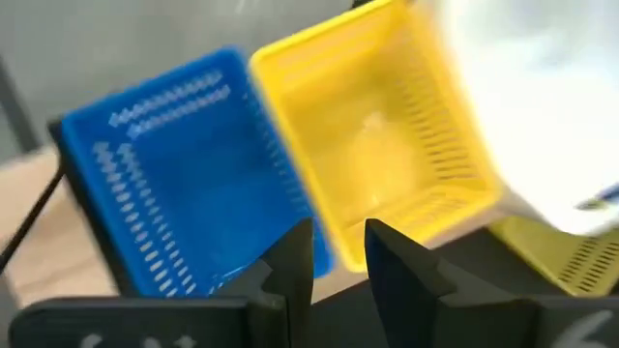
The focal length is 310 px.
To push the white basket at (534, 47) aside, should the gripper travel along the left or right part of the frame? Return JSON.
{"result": "right"}
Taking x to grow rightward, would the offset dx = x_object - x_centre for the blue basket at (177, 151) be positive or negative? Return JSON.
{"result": "negative"}
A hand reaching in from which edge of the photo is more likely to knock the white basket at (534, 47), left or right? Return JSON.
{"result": "right"}
